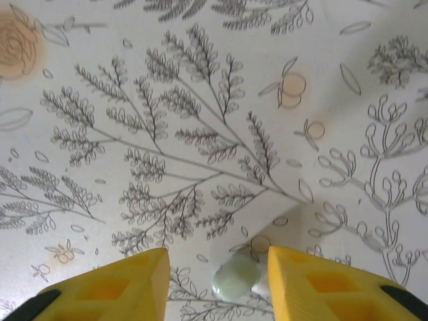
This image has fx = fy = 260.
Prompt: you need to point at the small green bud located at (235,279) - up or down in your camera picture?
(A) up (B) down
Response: (B)

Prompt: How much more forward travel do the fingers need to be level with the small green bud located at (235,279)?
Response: 0.4 inches

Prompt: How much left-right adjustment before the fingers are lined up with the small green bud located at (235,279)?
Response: 0.3 inches right

